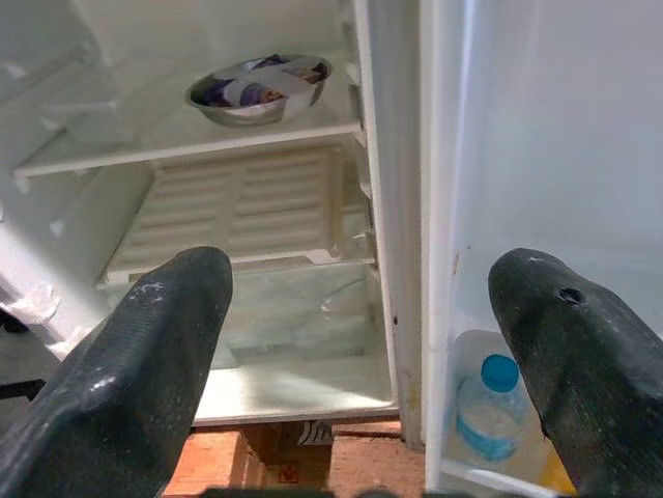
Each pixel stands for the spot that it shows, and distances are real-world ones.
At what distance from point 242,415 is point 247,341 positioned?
0.346 feet

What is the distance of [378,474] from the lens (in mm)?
581

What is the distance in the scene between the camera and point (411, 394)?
18.12 inches

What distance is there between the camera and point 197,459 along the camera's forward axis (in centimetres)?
61.9

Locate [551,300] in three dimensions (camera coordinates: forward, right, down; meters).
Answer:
(0.078, 0.041, 0.010)

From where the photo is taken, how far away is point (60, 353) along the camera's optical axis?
49.8cm

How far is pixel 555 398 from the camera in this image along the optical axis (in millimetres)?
78

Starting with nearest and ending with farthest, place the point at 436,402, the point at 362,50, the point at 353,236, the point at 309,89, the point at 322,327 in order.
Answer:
1. the point at 362,50
2. the point at 436,402
3. the point at 309,89
4. the point at 353,236
5. the point at 322,327

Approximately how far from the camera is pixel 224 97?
1.464ft

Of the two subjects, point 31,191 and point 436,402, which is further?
point 31,191

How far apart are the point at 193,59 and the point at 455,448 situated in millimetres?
582

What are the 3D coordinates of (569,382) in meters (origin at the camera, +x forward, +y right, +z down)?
(0.072, 0.041, 0.023)

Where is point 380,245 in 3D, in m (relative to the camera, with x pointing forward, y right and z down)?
(0.371, 0.041, -0.003)

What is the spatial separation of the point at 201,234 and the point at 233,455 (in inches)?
12.91

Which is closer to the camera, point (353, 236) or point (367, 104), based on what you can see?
point (367, 104)

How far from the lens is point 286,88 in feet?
1.381

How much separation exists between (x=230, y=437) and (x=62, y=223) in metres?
0.380

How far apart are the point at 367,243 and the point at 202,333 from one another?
43.8 cm

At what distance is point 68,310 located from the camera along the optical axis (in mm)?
496

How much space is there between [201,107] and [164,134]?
0.053 meters

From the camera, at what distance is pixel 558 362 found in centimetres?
7.5

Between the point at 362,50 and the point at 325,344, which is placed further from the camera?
the point at 325,344

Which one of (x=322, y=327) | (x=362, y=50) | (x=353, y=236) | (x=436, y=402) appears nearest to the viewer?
(x=362, y=50)
